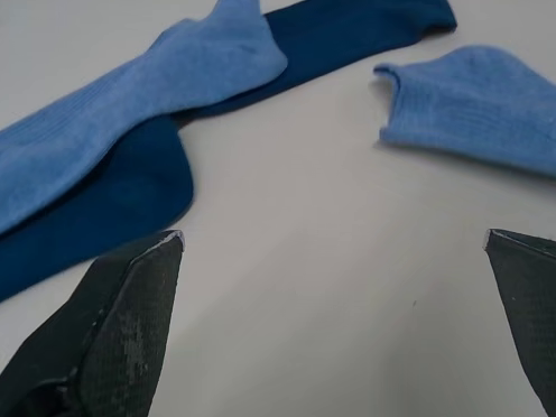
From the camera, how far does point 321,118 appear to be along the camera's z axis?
22.6 centimetres

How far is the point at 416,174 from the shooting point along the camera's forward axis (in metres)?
0.195

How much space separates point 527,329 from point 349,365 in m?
0.071

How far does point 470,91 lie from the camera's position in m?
0.214

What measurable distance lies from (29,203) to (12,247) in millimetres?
20

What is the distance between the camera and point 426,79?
0.724 feet

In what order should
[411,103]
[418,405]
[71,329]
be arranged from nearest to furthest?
[71,329] → [418,405] → [411,103]

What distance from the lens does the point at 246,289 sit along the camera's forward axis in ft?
0.549

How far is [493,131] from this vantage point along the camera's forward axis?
198 mm

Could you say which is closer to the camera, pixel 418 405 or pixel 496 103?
pixel 418 405

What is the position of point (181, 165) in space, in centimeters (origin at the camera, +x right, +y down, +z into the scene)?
(-4.4, -2.0, 20.2)

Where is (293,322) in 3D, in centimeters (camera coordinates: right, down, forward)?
(0.5, 4.0, 15.7)

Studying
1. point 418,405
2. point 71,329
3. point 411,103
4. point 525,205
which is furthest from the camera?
point 411,103

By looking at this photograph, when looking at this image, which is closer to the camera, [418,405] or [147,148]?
[418,405]

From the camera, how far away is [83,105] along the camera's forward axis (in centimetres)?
23.3

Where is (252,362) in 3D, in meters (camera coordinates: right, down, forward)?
(-0.008, 0.051, 0.148)

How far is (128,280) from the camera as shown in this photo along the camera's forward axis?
0.072m

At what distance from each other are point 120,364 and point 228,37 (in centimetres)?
22.8

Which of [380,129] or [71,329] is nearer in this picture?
[71,329]

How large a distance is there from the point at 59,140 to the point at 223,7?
12.5 cm

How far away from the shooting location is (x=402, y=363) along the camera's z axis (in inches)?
5.55

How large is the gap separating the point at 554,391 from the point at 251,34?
24.1cm

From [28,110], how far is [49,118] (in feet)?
0.103
